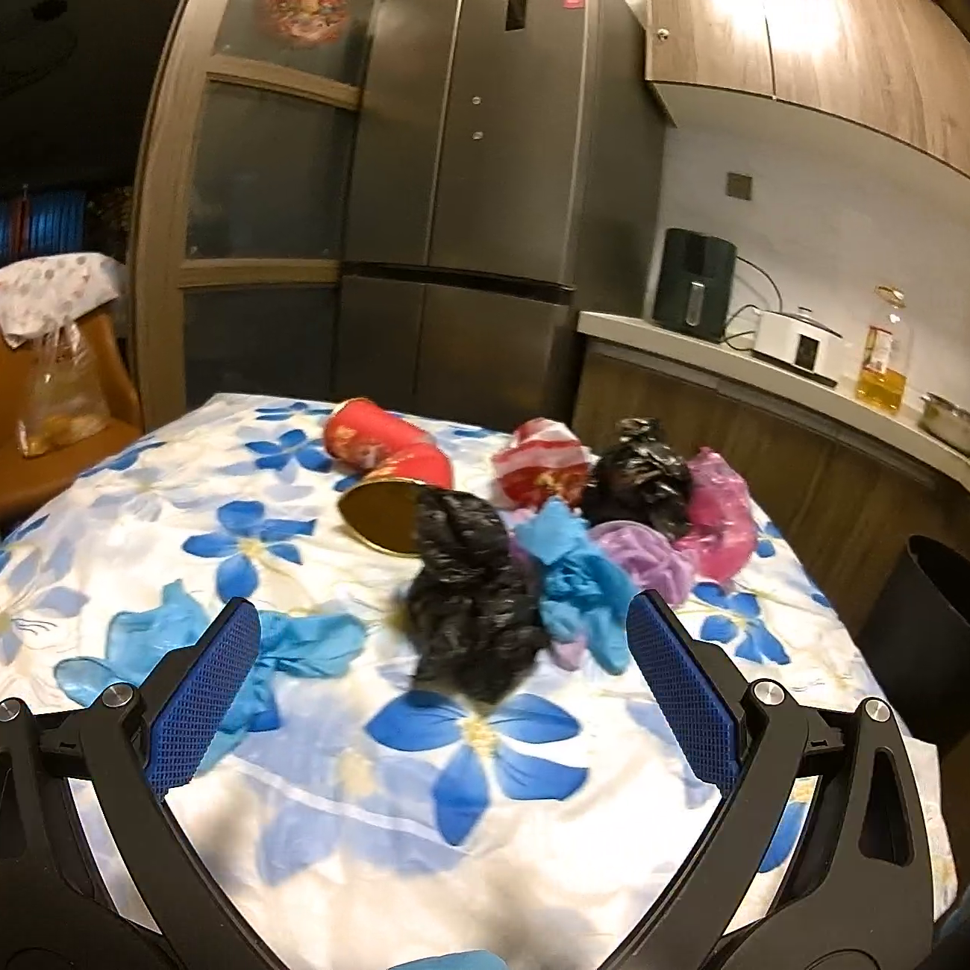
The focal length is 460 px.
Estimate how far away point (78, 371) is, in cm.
74.8
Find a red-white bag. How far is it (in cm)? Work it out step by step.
Pixel: (539, 463)
Endpoints: (492, 466), (590, 461)
Apparent size = sqrt((590 - 492)^2 + (466 - 461)^2) = 98 px
Actual size ≈ 8.0 cm
Depth = focal length * actual size / apparent size = 460 * 8.0 / 98 = 37.6 cm
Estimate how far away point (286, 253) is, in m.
1.178
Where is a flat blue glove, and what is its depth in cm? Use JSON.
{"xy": [293, 641], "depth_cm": 20.5}
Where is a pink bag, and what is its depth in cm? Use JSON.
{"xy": [718, 508], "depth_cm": 31.7}
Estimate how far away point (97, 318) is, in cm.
89.0
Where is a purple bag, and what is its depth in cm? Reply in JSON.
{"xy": [647, 557], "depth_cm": 27.5}
